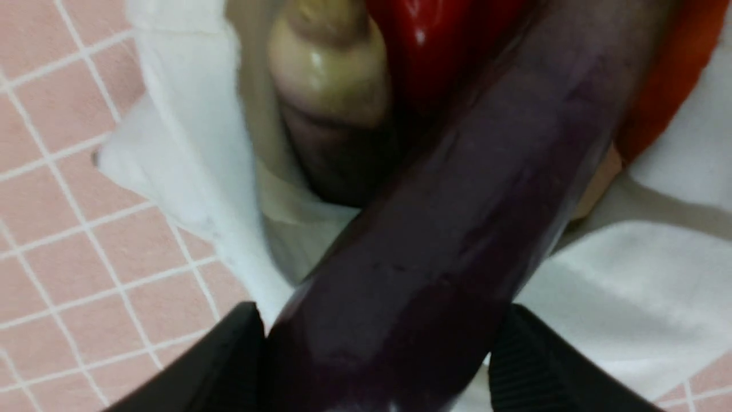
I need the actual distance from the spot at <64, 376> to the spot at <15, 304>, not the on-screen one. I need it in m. about 0.054 m
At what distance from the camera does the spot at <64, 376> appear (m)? about 0.323 m
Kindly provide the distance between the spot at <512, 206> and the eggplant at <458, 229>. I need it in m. about 0.013 m
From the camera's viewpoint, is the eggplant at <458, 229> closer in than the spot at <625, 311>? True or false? true
